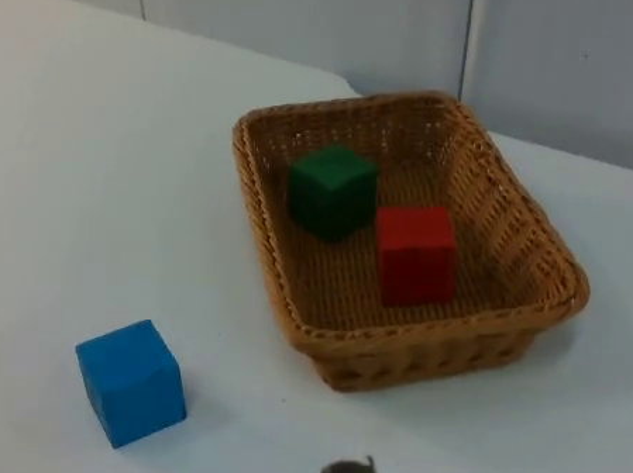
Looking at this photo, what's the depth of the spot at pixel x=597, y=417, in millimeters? The depth is 535mm.
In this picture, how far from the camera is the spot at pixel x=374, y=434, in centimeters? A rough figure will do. About 52cm from the camera.
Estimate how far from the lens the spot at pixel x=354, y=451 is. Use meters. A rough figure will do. I'd say 0.51m.
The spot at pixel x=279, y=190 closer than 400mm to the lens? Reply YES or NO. NO.
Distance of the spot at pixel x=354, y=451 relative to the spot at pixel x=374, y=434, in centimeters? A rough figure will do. They're about 2cm apart.
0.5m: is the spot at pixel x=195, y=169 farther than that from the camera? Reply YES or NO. YES.
